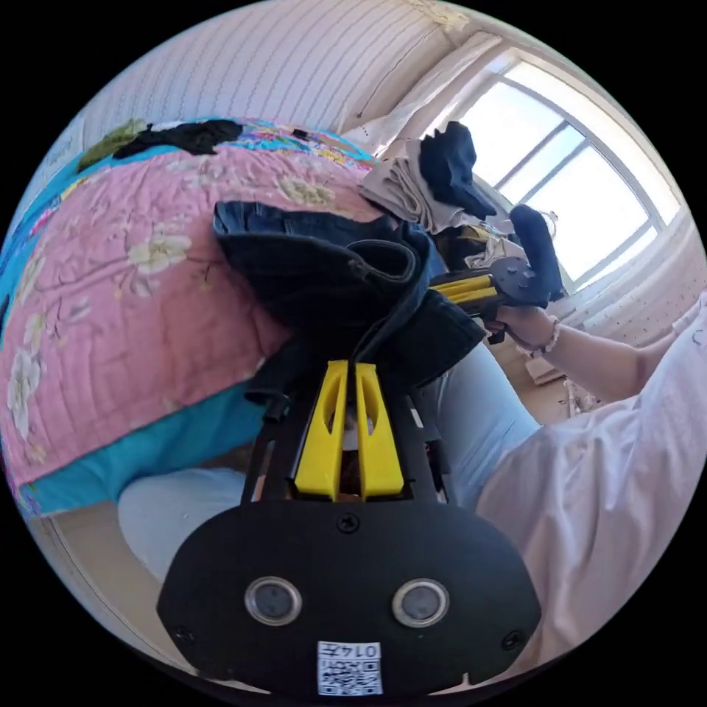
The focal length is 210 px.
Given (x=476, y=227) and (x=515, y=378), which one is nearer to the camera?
(x=476, y=227)

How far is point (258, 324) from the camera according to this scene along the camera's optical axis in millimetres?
251

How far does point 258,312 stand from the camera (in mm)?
255

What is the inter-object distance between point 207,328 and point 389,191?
2.233 ft

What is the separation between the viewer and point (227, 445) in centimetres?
22.6

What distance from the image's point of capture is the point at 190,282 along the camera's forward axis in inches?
8.74

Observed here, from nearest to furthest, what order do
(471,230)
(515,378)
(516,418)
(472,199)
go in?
(516,418) < (472,199) < (471,230) < (515,378)

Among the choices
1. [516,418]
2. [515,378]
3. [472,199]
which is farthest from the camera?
[515,378]

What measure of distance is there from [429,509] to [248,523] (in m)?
0.05

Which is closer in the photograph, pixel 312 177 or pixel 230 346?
pixel 230 346

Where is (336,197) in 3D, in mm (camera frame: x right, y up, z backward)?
(-60, 514, -530)

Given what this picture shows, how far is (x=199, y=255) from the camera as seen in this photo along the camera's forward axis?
0.24 m

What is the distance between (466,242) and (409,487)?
0.86m

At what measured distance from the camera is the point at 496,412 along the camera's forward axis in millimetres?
351

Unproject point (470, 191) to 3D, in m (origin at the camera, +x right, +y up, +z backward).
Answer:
(0.363, 0.534, -0.462)

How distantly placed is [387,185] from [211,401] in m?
0.76

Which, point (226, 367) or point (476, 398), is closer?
point (226, 367)

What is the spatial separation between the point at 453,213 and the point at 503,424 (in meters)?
0.59

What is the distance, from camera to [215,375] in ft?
0.70

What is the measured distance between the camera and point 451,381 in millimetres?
451

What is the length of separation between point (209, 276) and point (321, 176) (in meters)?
0.63

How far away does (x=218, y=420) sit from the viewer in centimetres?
21.2

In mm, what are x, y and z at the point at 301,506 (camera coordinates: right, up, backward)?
(-15, -41, -49)
